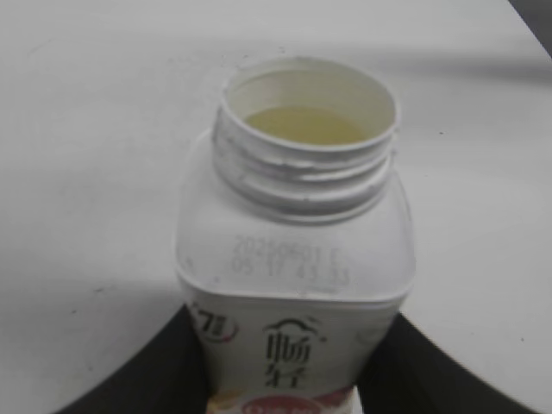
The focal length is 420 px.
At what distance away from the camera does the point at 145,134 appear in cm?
25.5

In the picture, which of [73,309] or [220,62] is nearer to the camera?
[73,309]

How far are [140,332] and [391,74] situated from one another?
0.25 metres

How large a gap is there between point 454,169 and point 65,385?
210mm

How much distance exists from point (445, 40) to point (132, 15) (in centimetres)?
27.7

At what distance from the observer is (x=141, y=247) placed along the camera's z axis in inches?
7.42

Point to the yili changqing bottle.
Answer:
(293, 284)

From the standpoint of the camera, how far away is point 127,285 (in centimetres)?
17.5

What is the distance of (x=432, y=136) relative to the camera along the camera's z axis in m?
0.26

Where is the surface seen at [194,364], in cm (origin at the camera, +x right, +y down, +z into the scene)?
(-1.7, 3.6, 9.0)

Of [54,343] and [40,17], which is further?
[40,17]

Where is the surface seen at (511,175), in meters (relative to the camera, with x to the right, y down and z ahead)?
(0.129, -0.010, 0.235)

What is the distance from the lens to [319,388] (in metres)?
0.10

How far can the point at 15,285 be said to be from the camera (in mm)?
173

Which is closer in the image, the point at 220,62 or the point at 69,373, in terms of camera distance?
the point at 69,373

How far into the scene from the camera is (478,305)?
0.17m

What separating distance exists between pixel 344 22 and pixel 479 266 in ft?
0.89

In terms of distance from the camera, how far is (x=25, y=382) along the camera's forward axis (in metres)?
0.14
